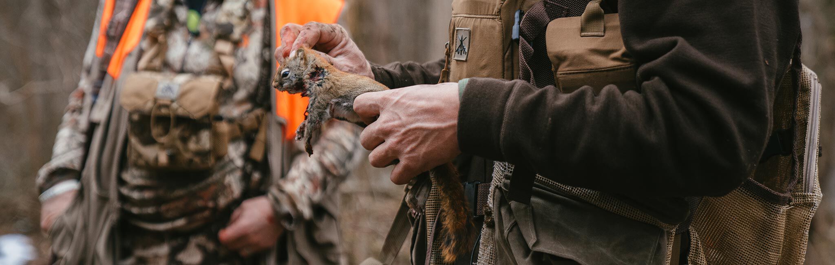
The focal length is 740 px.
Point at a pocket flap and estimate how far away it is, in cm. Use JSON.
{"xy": [173, 92], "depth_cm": 121.3}
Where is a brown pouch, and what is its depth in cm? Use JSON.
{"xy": [173, 120], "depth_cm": 121.4}
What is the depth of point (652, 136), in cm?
67.6
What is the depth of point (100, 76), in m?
1.372
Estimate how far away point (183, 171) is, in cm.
125.4
